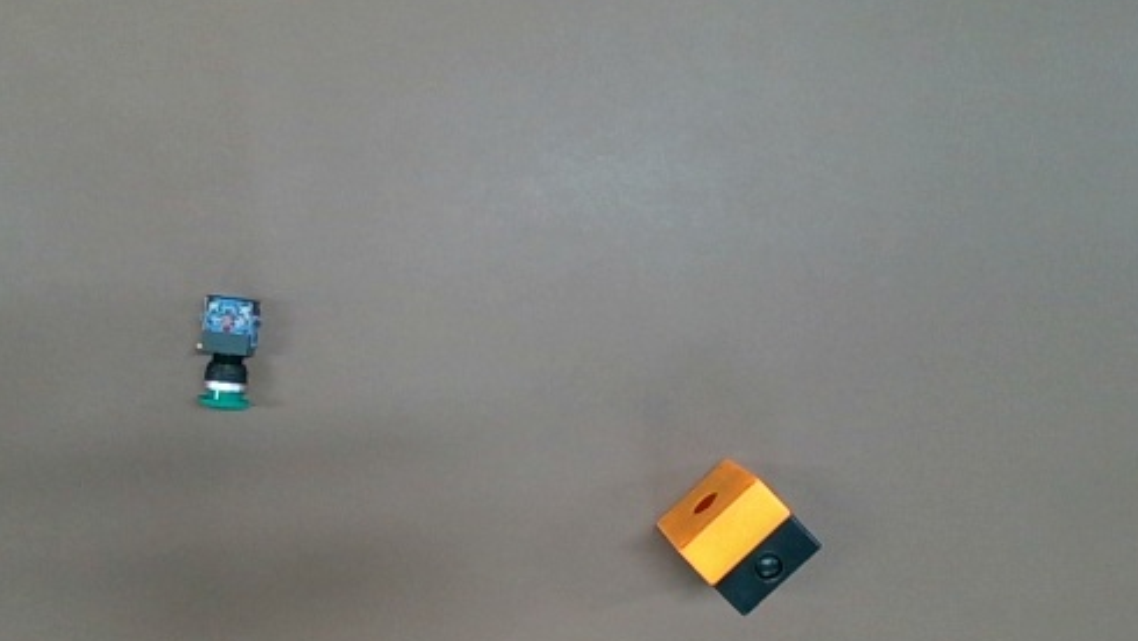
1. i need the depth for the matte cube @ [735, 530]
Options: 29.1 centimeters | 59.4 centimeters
59.4 centimeters
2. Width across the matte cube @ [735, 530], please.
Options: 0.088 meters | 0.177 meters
0.088 meters
